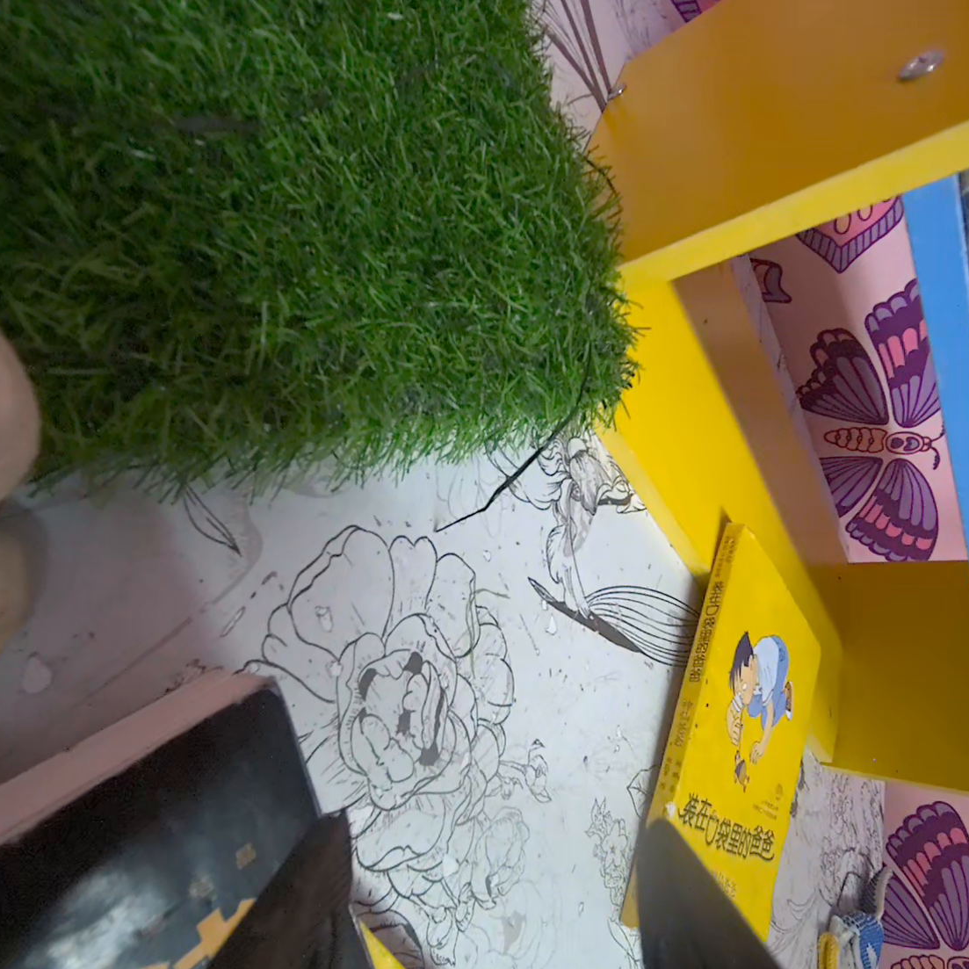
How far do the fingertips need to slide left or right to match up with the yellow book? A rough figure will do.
right: 13 cm

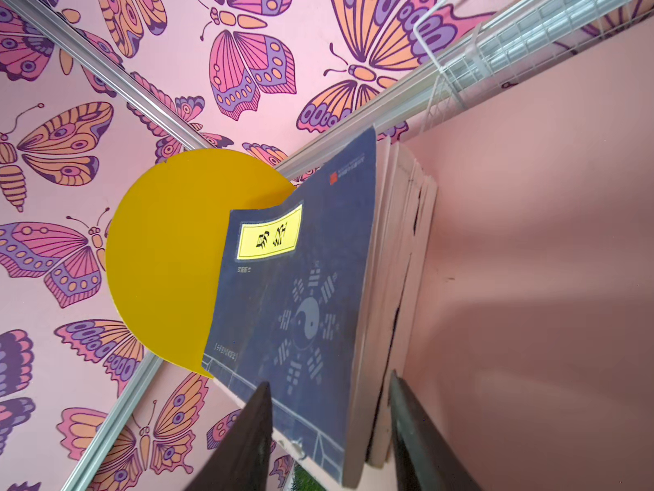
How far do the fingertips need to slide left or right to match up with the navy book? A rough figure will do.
left: 2 cm

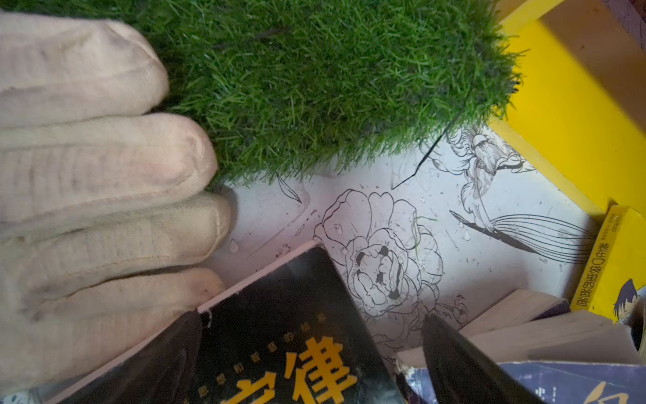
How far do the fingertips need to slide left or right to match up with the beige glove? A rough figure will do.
left: 8 cm

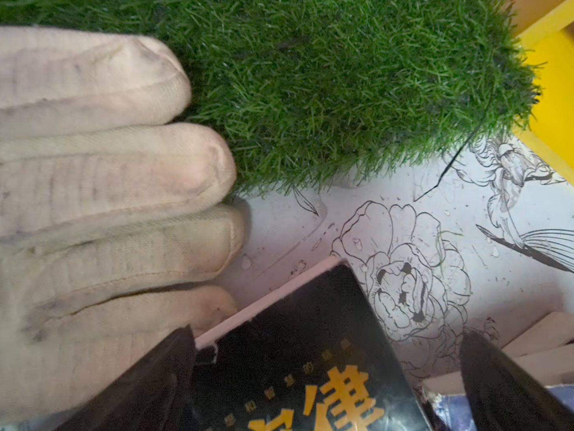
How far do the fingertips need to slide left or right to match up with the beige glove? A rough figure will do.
left: 9 cm

